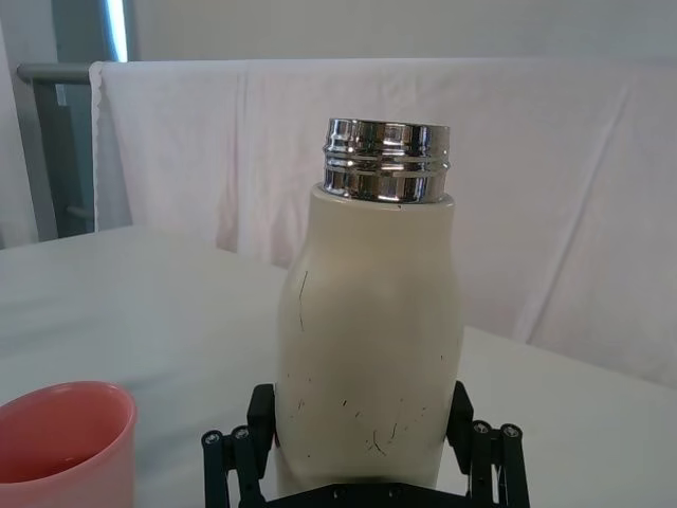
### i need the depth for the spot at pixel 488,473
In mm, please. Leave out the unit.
135

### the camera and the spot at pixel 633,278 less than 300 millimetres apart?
No

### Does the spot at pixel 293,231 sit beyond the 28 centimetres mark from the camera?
Yes

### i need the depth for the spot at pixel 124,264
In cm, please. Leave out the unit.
62.7

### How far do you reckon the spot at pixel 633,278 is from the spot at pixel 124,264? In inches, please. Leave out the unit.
26.3

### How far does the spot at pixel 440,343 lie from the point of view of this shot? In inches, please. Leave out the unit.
5.0

